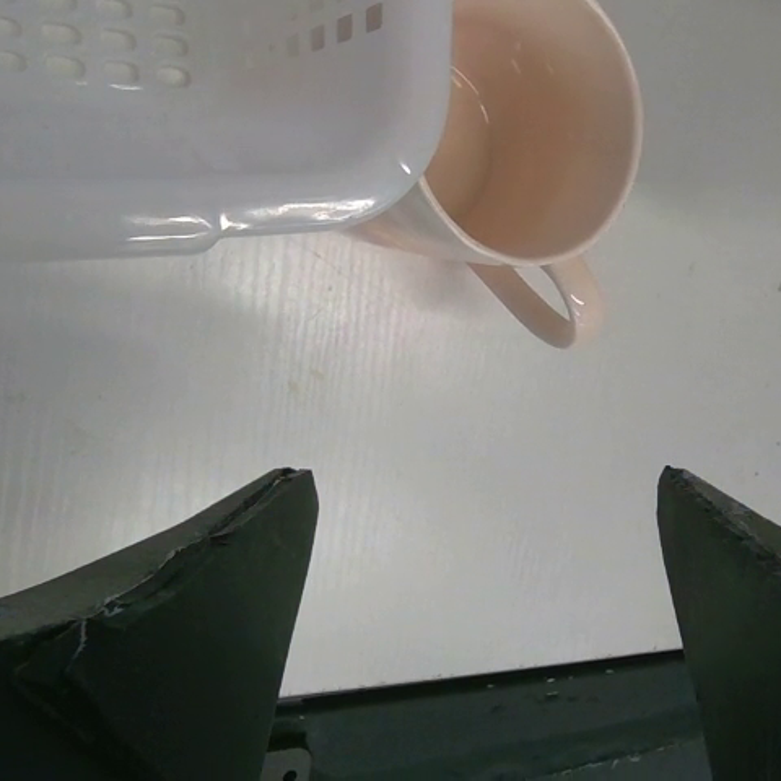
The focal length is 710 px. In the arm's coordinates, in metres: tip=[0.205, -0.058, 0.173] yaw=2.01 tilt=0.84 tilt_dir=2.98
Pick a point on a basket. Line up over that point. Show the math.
Basket: pixel (28, 129)
Where the gripper would land: (282, 372)
Error right in the picture ≈ -0.076 m
Error up in the picture ≈ 0.085 m
Picture right, in the arm's axes = (cos(yaw), sin(yaw)) = (cos(2.01), sin(2.01)) = (-0.425, 0.905)
Picture up, in the arm's axes = (-sin(yaw), cos(yaw)) = (-0.905, -0.425)
Move = error right × picture right + error up × picture up = -0.076 × (-0.425, 0.905) + 0.085 × (-0.905, -0.425) = (-0.045, -0.105) m
Target = tip + move = (0.205, -0.058) + (-0.045, -0.105) = (0.160, -0.163) m
Distance to move = √((-0.045)² + (-0.105)²) = 0.114 m
Lined up before the move (within 0.02 m)? 0.114 ≥ 0.02, so no
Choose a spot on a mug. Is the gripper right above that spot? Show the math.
Mug: pixel (518, 196)
Where the gripper would land: (282, 372)
Error right in the picture ≈ 0.085 m
Error up in the picture ≈ 0.067 m
Picture right, in the arm's axes = (cos(yaw), sin(yaw)) = (cos(2.01), sin(2.01)) = (-0.425, 0.905)
Picture up, in the arm's axes = (-sin(yaw), cos(yaw)) = (-0.905, -0.425)
Move = error right × picture right + error up × picture up = 0.085 × (-0.425, 0.905) + 0.067 × (-0.905, -0.425) = (-0.097, 0.048) m
Target = tip + move = (0.205, -0.058) + (-0.097, 0.048) = (0.108, -0.010) m
Distance to move = √((-0.097)² + 0.048²) = 0.108 m
Lined up (within 0.02 m)? 0.108 ≥ 0.02, so no
